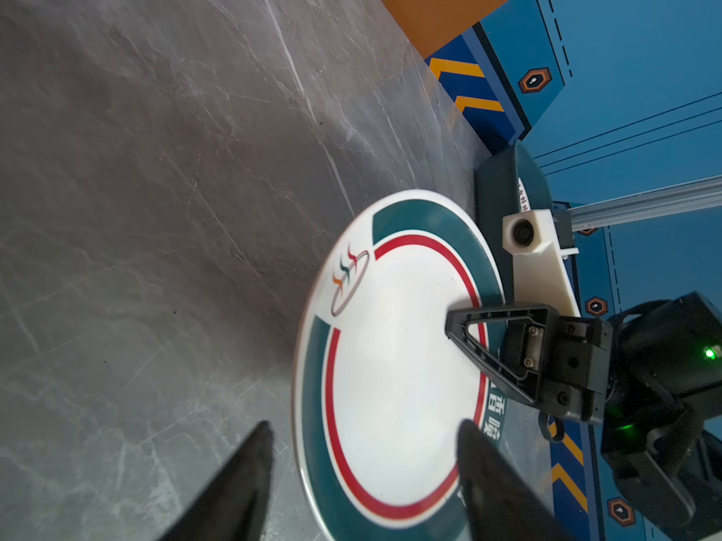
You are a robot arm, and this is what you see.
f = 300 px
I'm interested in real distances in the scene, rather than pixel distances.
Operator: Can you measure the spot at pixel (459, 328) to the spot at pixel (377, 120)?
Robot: 0.240 metres.
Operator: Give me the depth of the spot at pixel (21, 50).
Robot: 0.141 metres.
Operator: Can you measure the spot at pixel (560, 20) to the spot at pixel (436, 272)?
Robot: 0.415 metres.
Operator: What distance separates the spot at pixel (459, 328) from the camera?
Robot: 0.199 metres.
